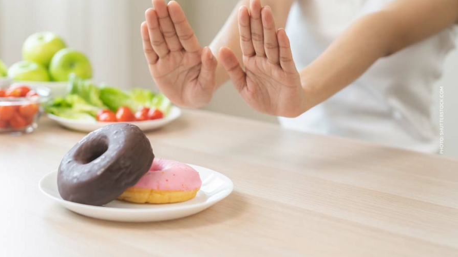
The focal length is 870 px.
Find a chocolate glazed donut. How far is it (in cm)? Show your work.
Pixel: (104, 164)
Edges: (59, 194), (146, 138)
Size in pixels = √((146 − 59)² + (194 − 138)²) = 103 px
True size ≈ 10.2 cm
Distance = focal length × true size / size in pixels = 870 × 10.2 / 103 = 86.2 cm
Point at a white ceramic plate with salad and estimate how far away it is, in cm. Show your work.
Pixel: (99, 124)
Edges: (50, 118), (179, 116)
Size in pixels = √((179 − 50)² + (118 − 116)²) = 129 px
True size ≈ 18.3 cm
Distance = focal length × true size / size in pixels = 870 × 18.3 / 129 = 123.4 cm
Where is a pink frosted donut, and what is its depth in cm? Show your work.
Pixel: (165, 184)
Edges: (118, 196), (198, 176)
Size in pixels = √((198 − 118)² + (196 − 176)²) = 82 px
True size ≈ 8.4 cm
Distance = focal length × true size / size in pixels = 870 × 8.4 / 82 = 89.1 cm
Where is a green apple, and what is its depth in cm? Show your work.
Pixel: (41, 47)
Edges: (22, 55), (62, 40)
Size in pixels = √((62 − 22)² + (55 − 40)²) = 43 px
True size ≈ 7.1 cm
Distance = focal length × true size / size in pixels = 870 × 7.1 / 43 = 143.7 cm
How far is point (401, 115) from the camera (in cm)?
141.2
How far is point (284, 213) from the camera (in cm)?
90.0
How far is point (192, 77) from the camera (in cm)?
110.8
